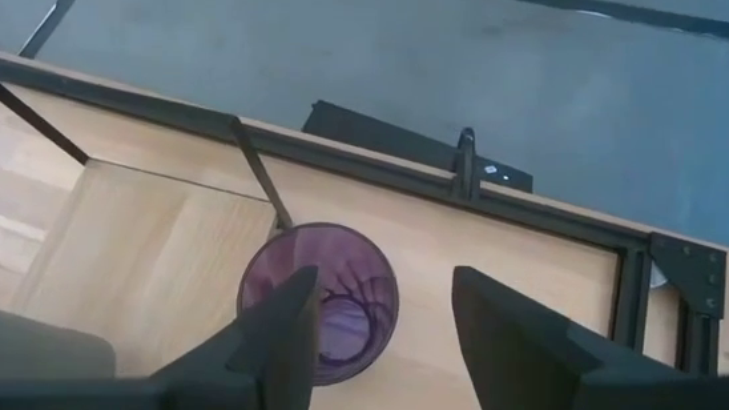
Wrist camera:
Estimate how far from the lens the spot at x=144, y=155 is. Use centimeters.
46.3 centimeters
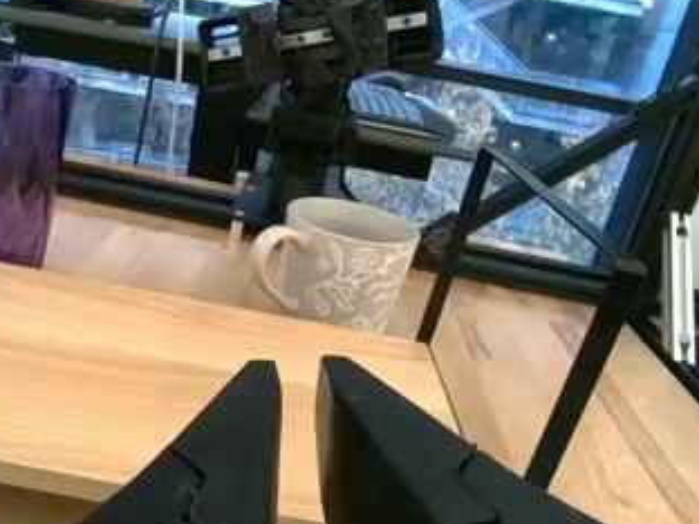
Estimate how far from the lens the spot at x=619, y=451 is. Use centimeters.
52.0 centimeters
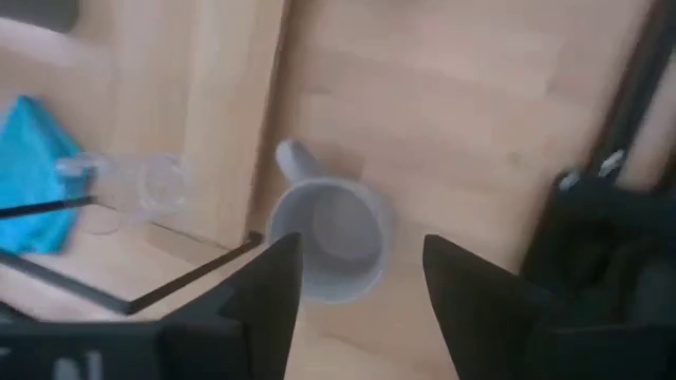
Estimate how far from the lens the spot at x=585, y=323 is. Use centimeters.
5.4 centimeters
